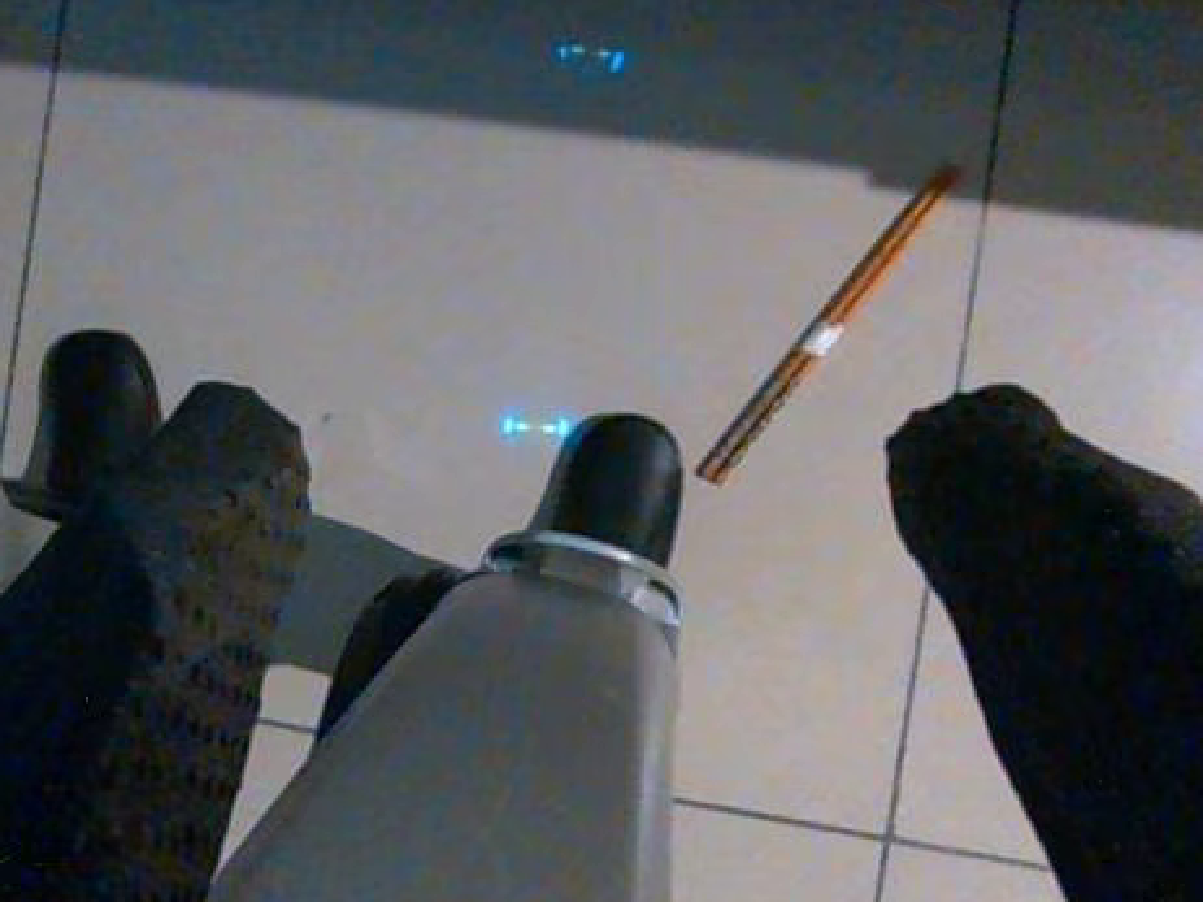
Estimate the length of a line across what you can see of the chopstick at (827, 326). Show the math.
Real size ≈ 22.6 cm
Opposite edges: (706, 478), (955, 168)
Size in pixels = sqrt((955 - 706)^2 + (478 - 168)^2) = 398 px
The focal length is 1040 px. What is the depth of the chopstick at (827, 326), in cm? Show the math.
Depth = focal length * real size / size in pixels = 1040 * 22.6 / 398 = 59.1 cm
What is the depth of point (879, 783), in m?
0.57
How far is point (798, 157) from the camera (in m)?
0.60
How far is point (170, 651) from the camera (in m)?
0.07
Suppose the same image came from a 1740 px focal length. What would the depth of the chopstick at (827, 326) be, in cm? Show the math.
Depth = focal length * real size / size in pixels = 1740 * 22.6 / 398 = 98.8 cm
